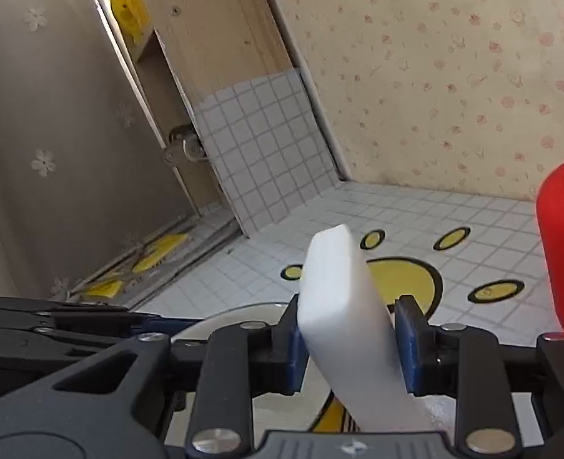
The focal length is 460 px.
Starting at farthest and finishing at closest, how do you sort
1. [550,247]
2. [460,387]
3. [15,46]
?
[15,46] → [550,247] → [460,387]

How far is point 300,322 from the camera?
0.358 ft

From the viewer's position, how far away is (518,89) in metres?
0.283

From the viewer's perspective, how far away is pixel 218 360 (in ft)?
0.279

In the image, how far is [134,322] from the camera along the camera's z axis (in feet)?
0.734

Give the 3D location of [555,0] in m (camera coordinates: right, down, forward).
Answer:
(0.158, -0.135, 0.217)

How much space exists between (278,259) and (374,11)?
0.238 meters

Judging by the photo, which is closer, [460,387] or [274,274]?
[460,387]

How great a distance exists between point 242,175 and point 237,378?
17.44 inches

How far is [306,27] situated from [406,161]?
0.573 feet

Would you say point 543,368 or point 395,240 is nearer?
point 543,368

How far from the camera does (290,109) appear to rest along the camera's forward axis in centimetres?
52.5

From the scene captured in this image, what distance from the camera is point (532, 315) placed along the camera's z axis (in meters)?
0.221

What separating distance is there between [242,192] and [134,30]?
293mm

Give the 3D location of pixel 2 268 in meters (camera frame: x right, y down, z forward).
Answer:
(-0.367, 0.056, 0.531)

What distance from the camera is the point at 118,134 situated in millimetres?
645

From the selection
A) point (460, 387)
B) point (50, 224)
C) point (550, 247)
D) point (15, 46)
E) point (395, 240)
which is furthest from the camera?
point (50, 224)

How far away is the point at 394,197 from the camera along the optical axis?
45.4 cm

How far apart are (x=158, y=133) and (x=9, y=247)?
0.286 m

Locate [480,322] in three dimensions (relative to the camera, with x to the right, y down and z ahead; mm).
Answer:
(108, 53, 238)

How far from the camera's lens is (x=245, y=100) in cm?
50.2

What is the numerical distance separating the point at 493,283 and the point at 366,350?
188mm

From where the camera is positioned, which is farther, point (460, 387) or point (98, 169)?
point (98, 169)
